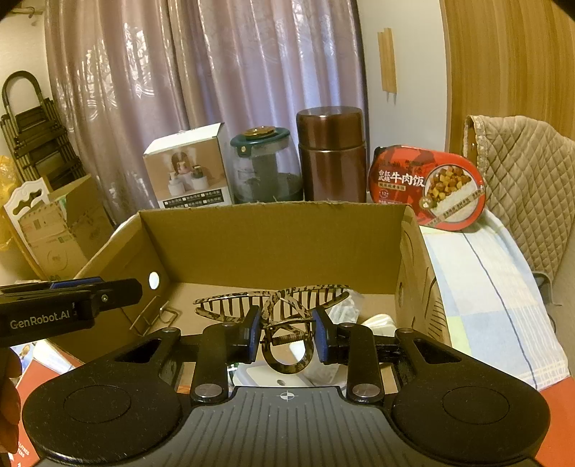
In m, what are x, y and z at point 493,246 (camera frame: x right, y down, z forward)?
(0.341, -0.004, 0.347)

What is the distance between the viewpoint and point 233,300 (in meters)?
0.157

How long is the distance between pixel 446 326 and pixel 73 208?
3.877 ft

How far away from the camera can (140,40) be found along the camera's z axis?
92.3 centimetres

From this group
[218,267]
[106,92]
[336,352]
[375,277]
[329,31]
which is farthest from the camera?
[106,92]

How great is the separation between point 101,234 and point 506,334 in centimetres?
135.2

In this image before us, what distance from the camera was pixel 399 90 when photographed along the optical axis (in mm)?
644

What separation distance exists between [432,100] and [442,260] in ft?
1.227

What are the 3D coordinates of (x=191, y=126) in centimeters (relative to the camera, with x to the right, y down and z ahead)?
(-46.9, -60.5, 117.2)

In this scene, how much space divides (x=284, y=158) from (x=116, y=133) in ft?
4.540

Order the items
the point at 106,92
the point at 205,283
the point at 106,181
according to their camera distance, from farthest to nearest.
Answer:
the point at 106,181 > the point at 106,92 > the point at 205,283

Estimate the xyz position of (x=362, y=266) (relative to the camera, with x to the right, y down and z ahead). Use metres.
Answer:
(0.086, 0.020, 0.297)

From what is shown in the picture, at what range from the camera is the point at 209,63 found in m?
1.016

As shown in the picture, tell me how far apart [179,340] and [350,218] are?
215 millimetres

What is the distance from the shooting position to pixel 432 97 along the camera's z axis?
0.460 meters

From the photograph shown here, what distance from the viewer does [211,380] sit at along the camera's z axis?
0.199 ft

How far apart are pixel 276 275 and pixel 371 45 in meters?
1.005

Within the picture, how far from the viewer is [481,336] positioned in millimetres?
240

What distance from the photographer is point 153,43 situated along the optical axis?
0.949 metres

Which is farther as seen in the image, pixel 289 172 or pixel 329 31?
pixel 329 31

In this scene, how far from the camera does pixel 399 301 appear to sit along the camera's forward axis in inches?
10.82

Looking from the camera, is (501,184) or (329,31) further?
(329,31)

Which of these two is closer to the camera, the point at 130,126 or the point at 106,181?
the point at 130,126
